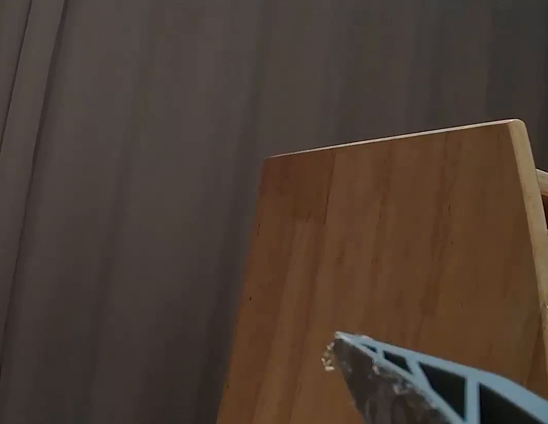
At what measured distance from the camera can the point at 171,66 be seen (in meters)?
1.081

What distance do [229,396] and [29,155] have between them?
0.676m

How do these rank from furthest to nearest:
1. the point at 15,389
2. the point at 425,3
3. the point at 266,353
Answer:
the point at 425,3
the point at 15,389
the point at 266,353

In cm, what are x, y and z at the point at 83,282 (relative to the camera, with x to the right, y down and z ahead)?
(-38.1, 14.7, 98.4)

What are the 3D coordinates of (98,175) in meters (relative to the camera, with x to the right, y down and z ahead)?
(-0.355, -0.076, 1.003)

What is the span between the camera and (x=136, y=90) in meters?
1.046

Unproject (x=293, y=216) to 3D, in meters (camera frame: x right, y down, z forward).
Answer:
(0.020, 0.004, 0.463)

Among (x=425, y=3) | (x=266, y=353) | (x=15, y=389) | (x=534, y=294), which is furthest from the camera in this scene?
(x=425, y=3)

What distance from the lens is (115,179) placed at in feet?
3.345

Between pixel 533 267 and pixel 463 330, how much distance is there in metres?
0.051

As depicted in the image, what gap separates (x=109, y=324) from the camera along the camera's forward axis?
1004 mm

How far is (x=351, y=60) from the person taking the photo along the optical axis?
1264mm

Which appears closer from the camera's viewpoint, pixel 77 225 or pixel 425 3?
pixel 77 225

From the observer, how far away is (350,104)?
4.109ft

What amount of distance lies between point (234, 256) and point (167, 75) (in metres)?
0.428

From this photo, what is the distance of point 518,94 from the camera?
1.410m

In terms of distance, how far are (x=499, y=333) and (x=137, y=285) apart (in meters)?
0.868

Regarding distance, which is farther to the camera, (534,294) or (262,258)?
(262,258)

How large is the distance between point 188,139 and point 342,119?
385 mm

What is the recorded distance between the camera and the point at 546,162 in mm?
1433

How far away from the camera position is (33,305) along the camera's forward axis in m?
0.936

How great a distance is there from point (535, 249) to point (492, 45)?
1.321 meters

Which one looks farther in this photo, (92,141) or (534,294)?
(92,141)
